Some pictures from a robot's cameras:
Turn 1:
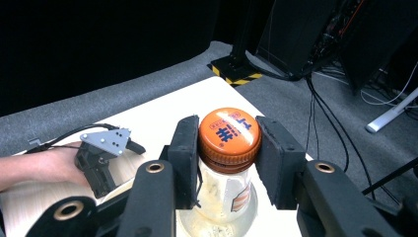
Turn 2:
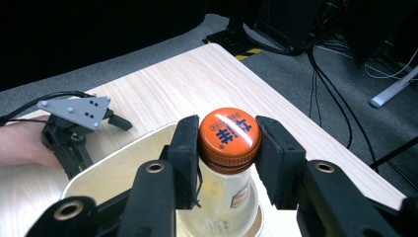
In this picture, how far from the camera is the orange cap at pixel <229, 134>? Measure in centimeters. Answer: around 9 cm
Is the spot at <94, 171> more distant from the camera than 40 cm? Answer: no
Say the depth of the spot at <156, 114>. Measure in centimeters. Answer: around 45 cm
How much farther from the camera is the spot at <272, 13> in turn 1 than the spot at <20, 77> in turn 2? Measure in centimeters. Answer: 57 cm
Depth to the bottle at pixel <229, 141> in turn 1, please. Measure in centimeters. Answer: around 9 cm
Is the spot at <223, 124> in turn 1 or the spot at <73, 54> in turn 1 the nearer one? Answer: the spot at <223, 124> in turn 1
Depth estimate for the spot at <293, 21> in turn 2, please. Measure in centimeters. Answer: around 154 cm
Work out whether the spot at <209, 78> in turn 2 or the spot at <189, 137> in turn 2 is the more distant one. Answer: the spot at <209, 78> in turn 2
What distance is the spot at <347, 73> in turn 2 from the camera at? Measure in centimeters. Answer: around 158 cm
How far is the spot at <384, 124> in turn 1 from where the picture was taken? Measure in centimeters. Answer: around 146 cm
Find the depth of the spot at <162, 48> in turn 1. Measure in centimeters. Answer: around 137 cm
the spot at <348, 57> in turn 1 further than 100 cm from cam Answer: yes
